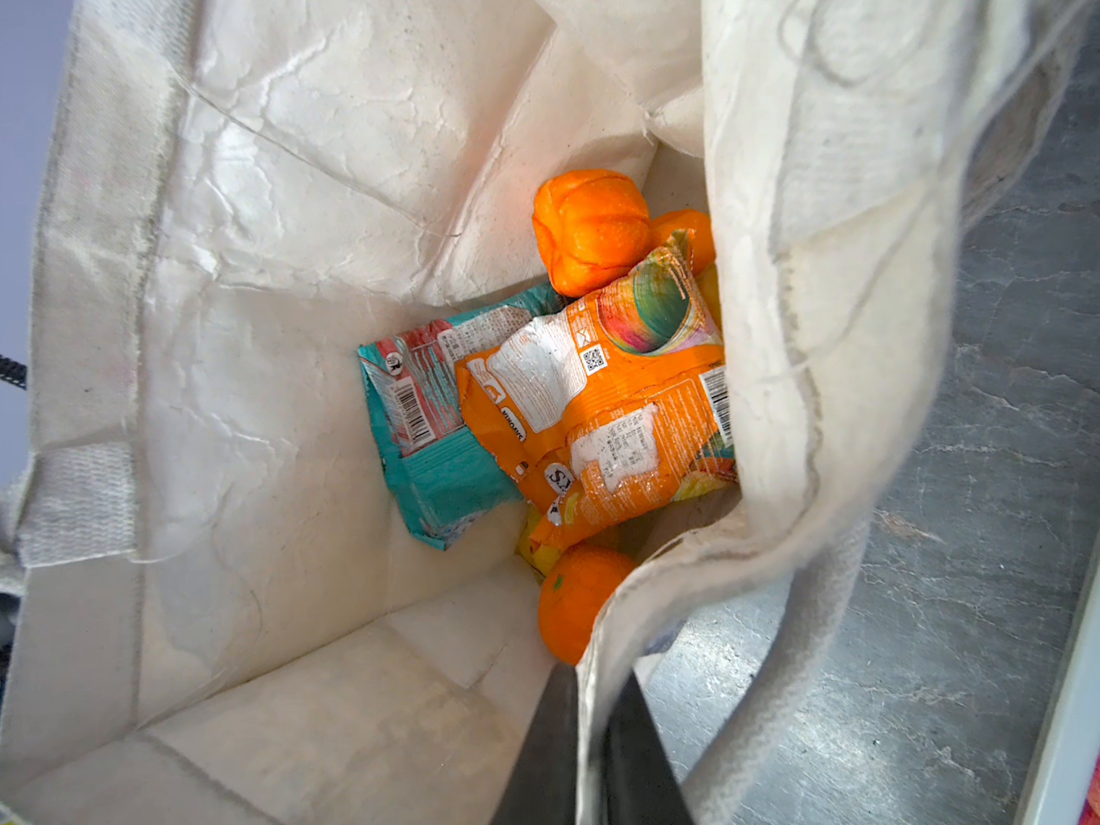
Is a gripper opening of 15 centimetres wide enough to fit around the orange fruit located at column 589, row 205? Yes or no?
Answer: Yes
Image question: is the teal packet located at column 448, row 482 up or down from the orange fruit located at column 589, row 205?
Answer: down
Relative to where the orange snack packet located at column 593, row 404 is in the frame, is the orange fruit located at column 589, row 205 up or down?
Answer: up
